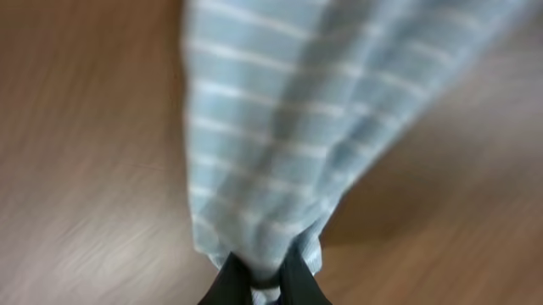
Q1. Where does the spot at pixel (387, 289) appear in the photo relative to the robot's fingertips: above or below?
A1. below

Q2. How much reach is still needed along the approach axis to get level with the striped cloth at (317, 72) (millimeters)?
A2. 14 millimeters

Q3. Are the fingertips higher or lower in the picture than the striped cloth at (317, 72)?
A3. lower

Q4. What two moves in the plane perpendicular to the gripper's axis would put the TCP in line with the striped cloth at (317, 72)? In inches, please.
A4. right by 0.6 inches; up by 2.3 inches

